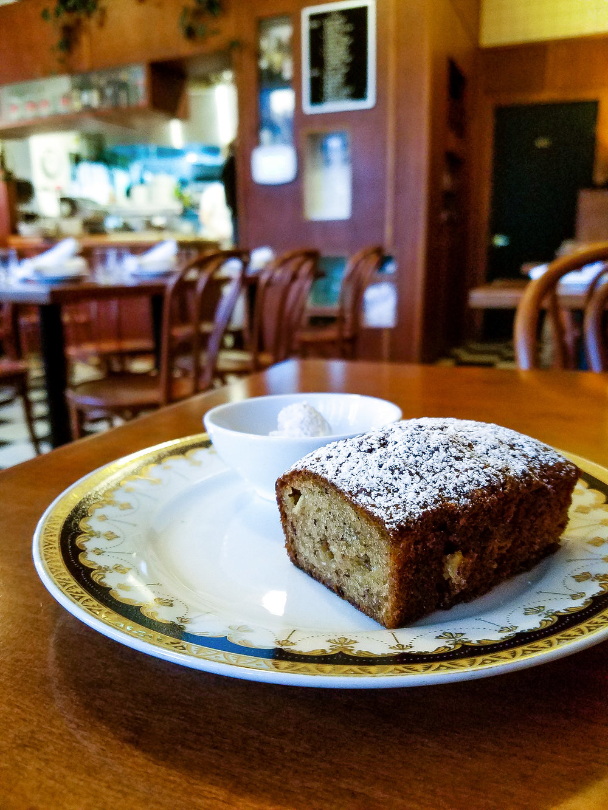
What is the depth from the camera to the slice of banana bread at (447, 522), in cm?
44.5
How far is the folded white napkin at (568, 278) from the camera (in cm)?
233.8
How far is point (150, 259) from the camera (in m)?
2.688
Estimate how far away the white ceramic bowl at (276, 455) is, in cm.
67.0
